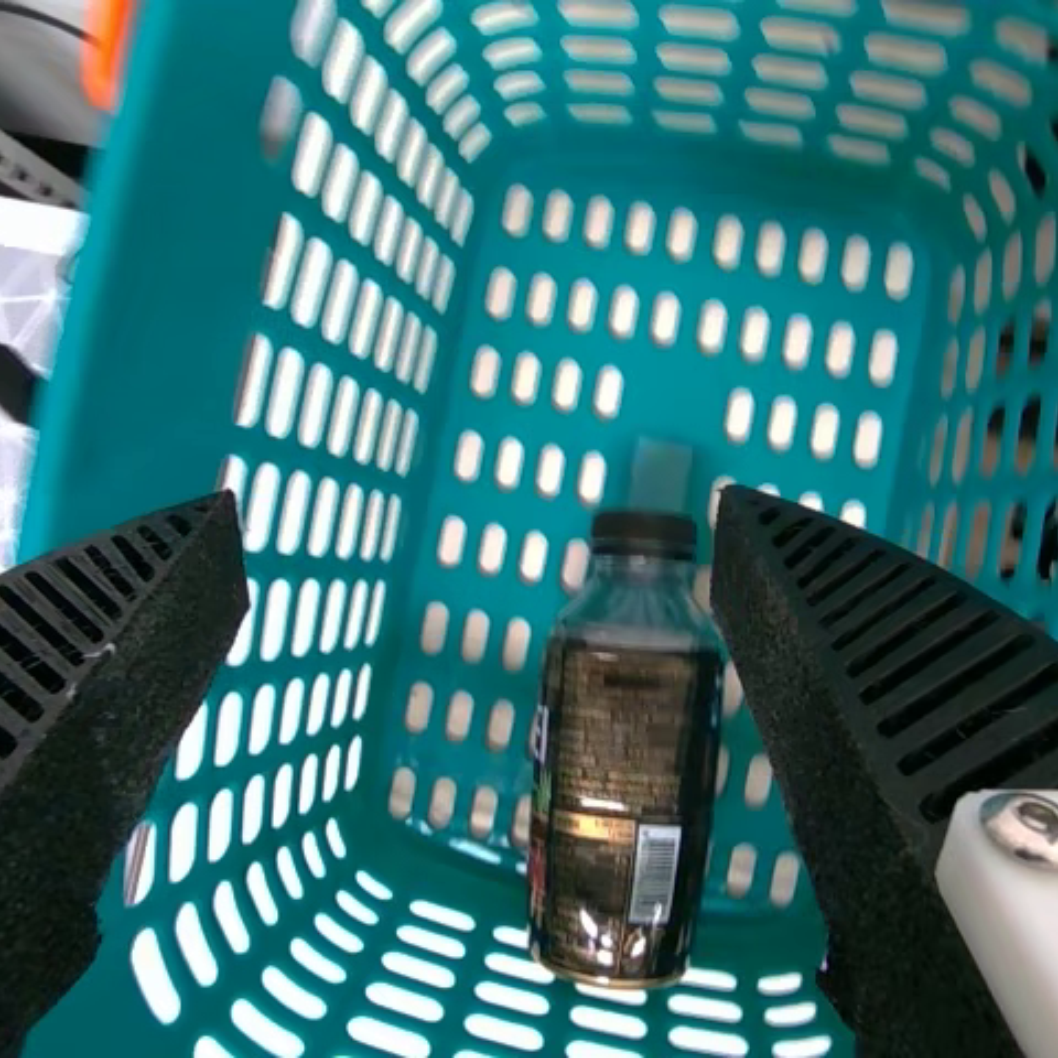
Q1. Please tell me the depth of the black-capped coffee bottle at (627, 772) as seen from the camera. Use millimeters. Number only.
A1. 298

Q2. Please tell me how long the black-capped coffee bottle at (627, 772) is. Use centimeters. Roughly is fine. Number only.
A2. 17

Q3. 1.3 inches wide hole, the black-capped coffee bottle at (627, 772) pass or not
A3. No

